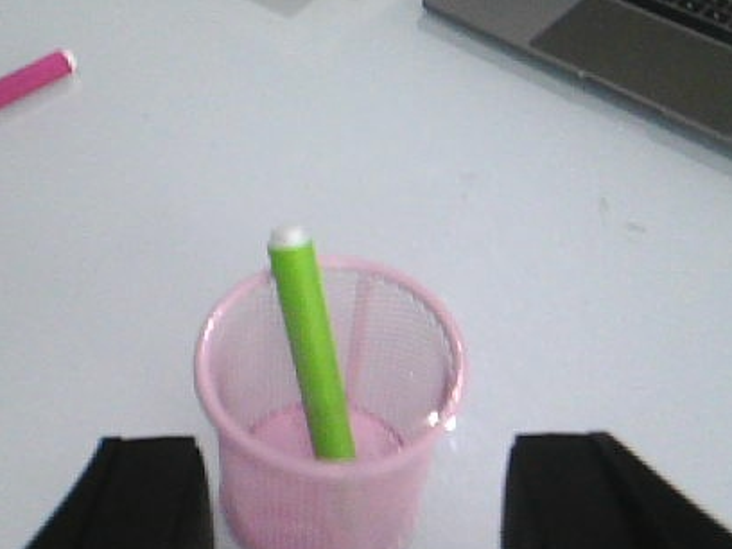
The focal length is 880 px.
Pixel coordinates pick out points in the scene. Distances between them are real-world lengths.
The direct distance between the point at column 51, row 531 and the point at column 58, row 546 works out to 0.3 cm.
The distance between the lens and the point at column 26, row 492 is 35.8 cm.
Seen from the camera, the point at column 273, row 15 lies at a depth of 58.7 cm.
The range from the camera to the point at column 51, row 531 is 9.3 cm.
